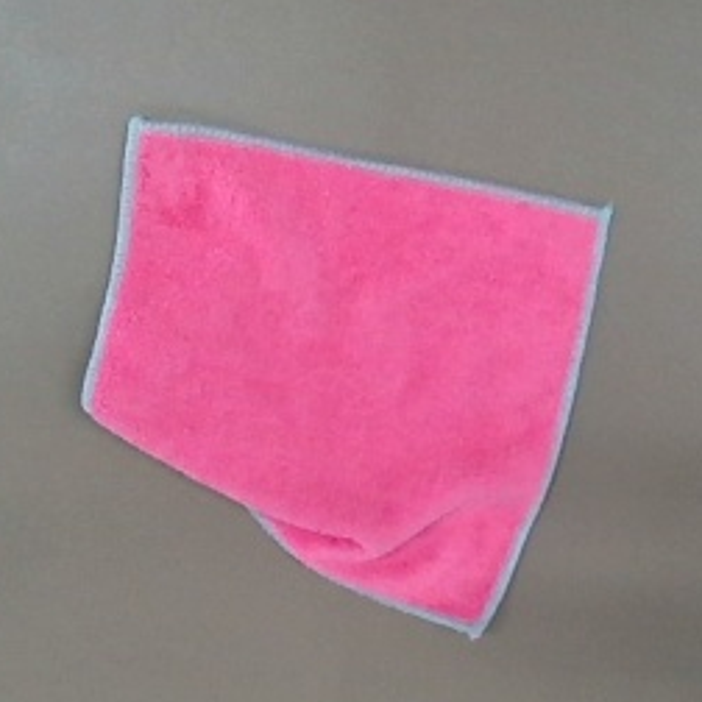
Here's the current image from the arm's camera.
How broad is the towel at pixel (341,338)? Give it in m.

0.242 m.

